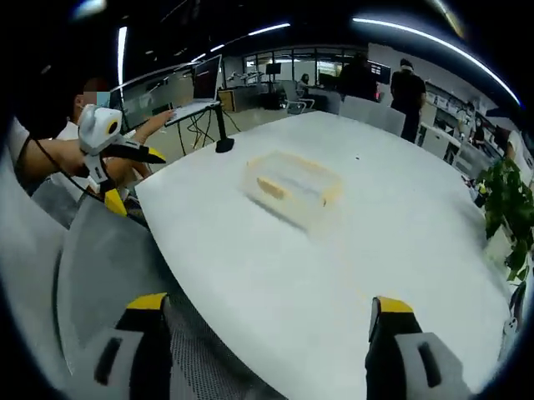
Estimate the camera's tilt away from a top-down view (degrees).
50°
